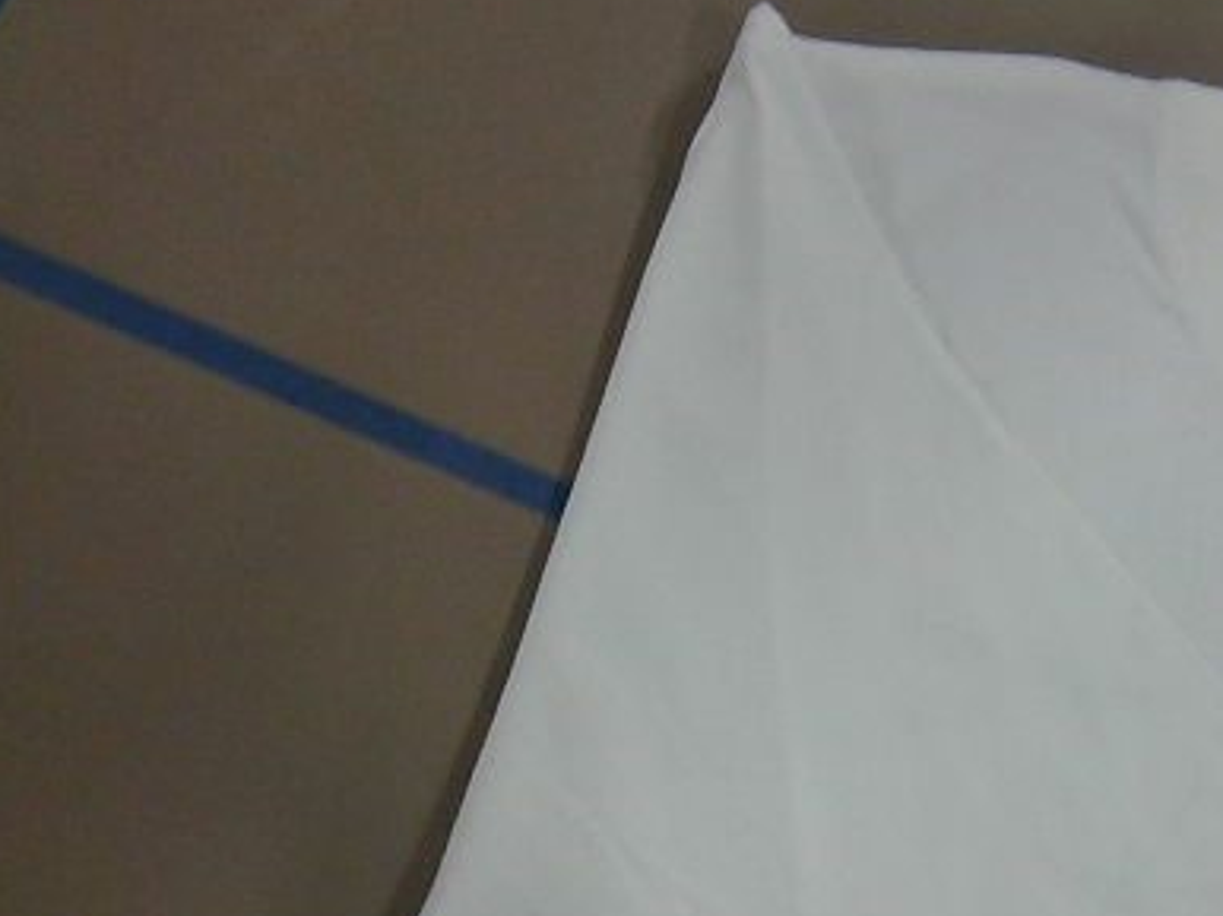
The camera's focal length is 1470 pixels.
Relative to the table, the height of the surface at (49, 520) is 0.0 cm.
